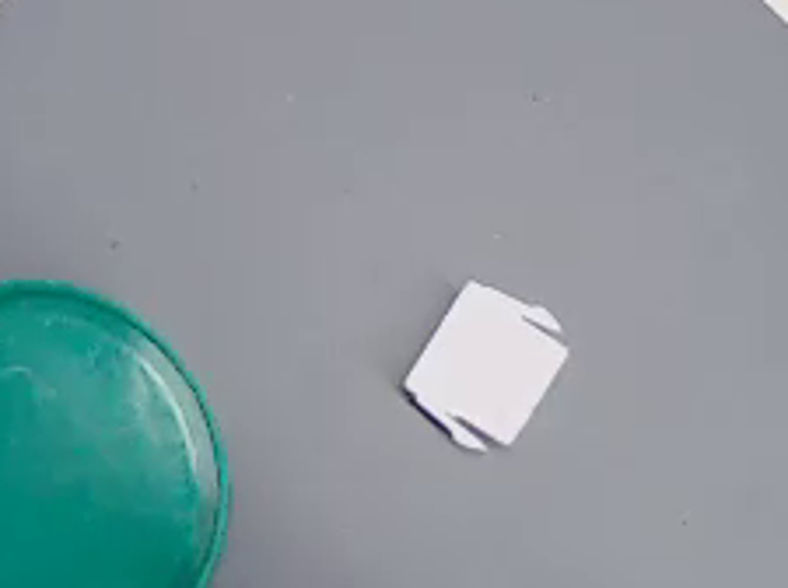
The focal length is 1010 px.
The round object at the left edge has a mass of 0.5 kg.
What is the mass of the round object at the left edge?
The round object at the left edge has a mass of 0.5 kg.
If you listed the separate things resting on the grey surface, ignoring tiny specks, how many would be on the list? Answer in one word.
Two
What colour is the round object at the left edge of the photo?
The round object at the left edge is green.
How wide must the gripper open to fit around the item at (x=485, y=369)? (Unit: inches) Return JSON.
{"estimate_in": 1.0}
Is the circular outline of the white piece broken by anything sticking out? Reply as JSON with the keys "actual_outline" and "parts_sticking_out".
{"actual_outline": "roughly square, not circular", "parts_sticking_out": true}
